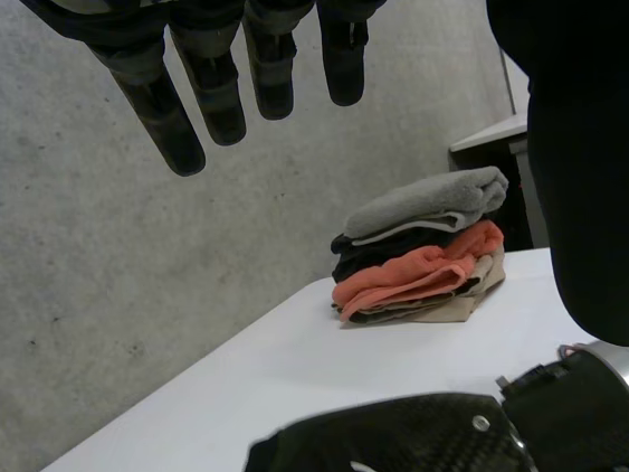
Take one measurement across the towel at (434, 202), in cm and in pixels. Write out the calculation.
Physical size ≈ 21.7 cm
Edge pixels: (352, 214), (505, 192)
Size in the image = √((505 - 352)² + (214 - 192)²) = 155 px
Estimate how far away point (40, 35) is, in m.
0.615
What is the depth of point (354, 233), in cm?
64.8
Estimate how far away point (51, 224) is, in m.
0.604
